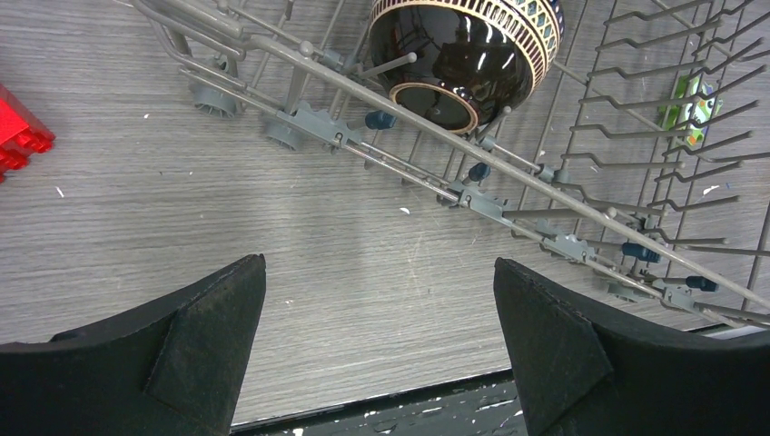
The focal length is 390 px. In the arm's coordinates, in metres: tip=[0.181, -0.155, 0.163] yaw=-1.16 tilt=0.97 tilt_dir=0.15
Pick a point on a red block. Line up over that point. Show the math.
Red block: pixel (27, 138)
Where the gripper would land: (309, 253)
Offset right in the image: about -0.162 m
Offset up in the image: about 0.066 m
Image right, in the arm's axes = (cos(yaw), sin(yaw)) = (cos(-1.16), sin(-1.16)) = (0.399, -0.917)
Image up, in the arm's axes = (-sin(yaw), cos(yaw)) = (0.917, 0.399)
Move = offset right * image right + offset up * image up = -0.162 * (0.399, -0.917) + 0.066 * (0.917, 0.399) = (-0.004, 0.175) m
Goal = tip + move = (0.181, -0.155) + (-0.004, 0.175) = (0.177, 0.020) m
Distance to move = sqrt((-0.004)^2 + 0.175^2) = 0.175 m
Lined up to begin with (within 0.02 m)? 0.175 >= 0.02, so no
